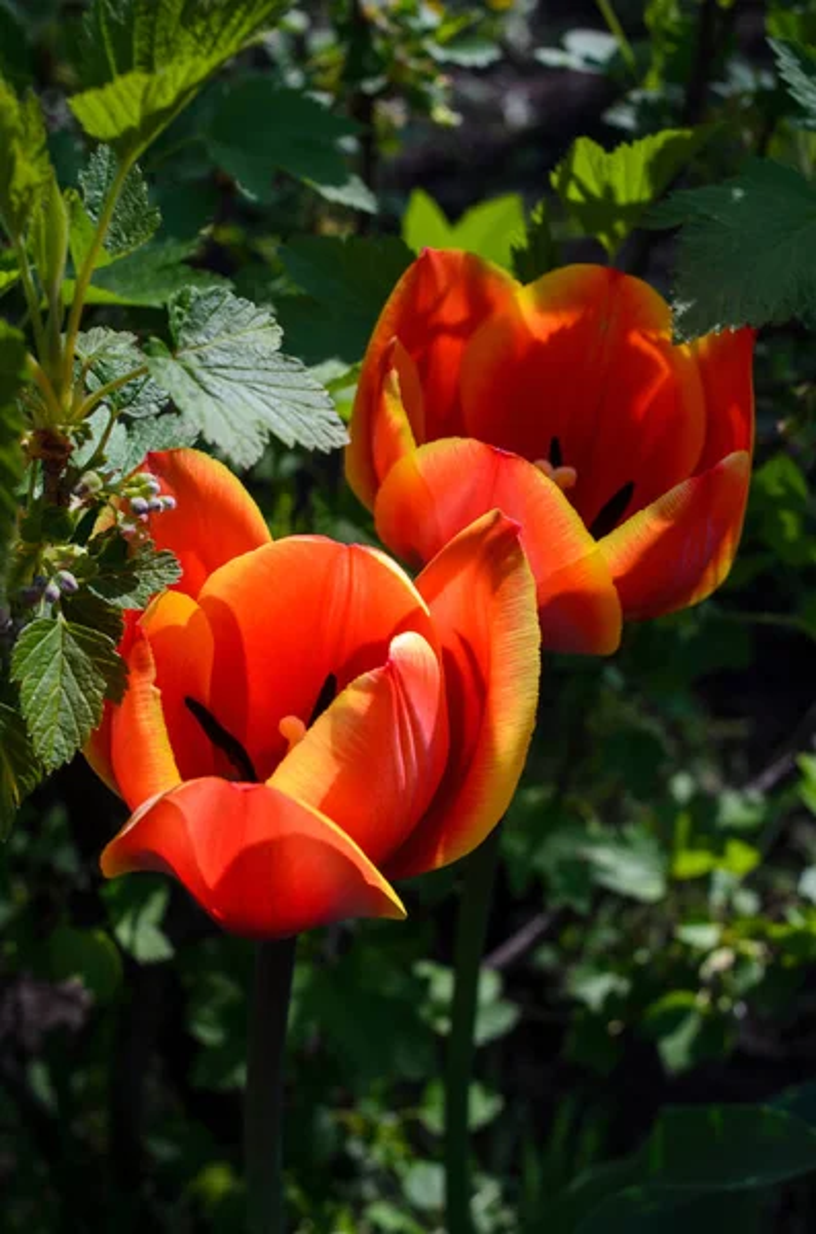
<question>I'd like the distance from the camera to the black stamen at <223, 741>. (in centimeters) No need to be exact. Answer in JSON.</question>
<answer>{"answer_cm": 40}</answer>
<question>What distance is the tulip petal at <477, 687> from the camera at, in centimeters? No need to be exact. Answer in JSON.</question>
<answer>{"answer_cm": 39}</answer>
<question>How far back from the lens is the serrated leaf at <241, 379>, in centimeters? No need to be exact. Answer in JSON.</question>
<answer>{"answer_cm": 38}</answer>
